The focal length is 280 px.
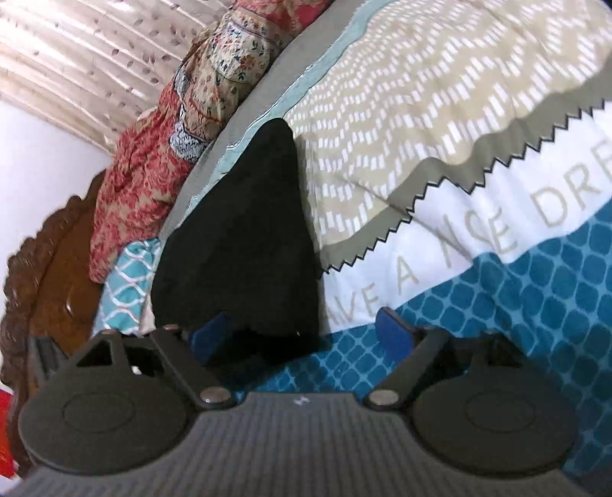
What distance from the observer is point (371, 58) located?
0.246 m

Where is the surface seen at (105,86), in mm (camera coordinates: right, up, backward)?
(-1013, 836, -1059)

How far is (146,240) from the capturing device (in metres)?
0.882

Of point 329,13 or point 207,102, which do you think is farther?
point 207,102

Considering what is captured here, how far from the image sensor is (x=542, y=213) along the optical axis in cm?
8.3

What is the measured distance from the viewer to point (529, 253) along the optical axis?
0.084 metres

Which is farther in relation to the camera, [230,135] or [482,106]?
[230,135]

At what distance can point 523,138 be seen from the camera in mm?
94

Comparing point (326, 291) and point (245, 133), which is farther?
point (245, 133)

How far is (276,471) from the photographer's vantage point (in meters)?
0.036

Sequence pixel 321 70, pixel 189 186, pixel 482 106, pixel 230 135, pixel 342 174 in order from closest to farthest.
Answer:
pixel 482 106, pixel 342 174, pixel 321 70, pixel 230 135, pixel 189 186

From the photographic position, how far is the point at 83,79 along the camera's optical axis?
3.238 ft

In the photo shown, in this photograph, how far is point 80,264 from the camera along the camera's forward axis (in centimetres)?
94.4

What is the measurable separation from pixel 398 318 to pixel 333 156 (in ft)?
0.544

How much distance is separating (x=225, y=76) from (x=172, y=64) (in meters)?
0.793

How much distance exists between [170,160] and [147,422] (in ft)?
2.708

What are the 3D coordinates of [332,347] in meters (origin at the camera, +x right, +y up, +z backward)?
(0.019, -0.058, -0.155)

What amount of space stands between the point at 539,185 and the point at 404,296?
0.082m

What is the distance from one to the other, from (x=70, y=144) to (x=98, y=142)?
0.607ft

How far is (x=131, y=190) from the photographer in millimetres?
925

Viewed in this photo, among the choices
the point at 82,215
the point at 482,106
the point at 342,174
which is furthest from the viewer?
the point at 82,215

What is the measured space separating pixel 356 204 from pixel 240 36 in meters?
0.585

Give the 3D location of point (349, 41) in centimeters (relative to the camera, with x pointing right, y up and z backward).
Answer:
(6.7, 27.6, -30.8)
